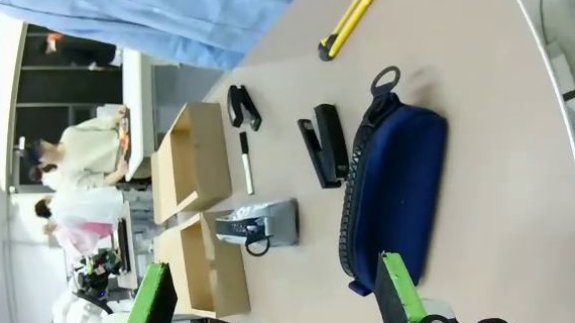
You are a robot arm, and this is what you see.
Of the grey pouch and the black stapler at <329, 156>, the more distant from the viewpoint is the grey pouch.
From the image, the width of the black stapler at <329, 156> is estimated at six centimetres.
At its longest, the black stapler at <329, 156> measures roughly eleven centimetres.
